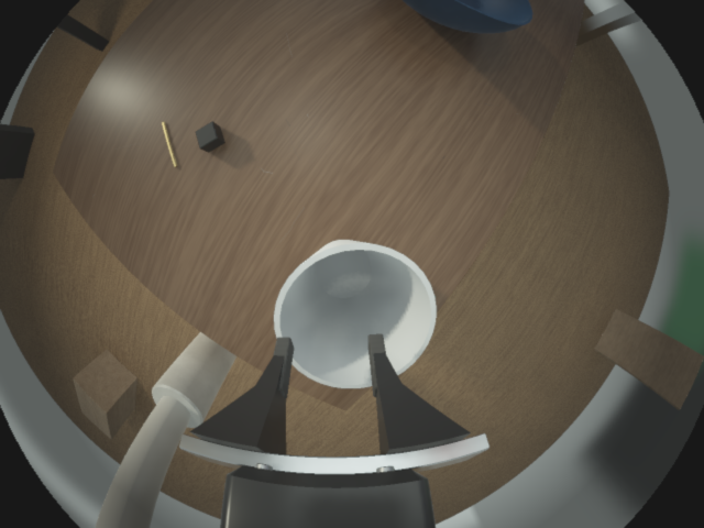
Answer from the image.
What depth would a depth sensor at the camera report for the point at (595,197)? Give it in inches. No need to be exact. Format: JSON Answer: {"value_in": 38}
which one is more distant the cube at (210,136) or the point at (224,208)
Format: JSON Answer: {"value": "point at (224,208)"}
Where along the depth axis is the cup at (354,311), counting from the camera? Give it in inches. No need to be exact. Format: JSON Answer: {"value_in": 8}
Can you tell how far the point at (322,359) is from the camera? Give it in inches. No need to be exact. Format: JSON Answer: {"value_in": 5}
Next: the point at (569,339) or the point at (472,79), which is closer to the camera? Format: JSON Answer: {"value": "point at (472,79)"}
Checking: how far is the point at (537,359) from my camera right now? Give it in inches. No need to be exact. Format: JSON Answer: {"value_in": 47}
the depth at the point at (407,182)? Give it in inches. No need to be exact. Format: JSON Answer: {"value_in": 8}
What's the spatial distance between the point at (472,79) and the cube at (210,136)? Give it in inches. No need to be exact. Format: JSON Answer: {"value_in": 11}
